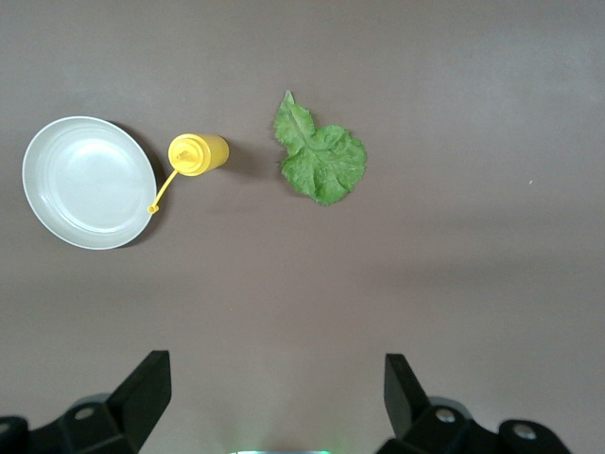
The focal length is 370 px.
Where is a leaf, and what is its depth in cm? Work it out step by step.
Location: (324, 165)
Edge pixels: (275, 129), (356, 183)
Size in the image = √((356 - 275)² + (183 - 129)²) = 97 px
Real size ≈ 14.4 cm
Depth = focal length · real size / size in the image = 370 · 14.4 / 97 = 54.9 cm
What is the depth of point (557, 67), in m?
0.52
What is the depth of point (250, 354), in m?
0.63
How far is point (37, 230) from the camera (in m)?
0.58
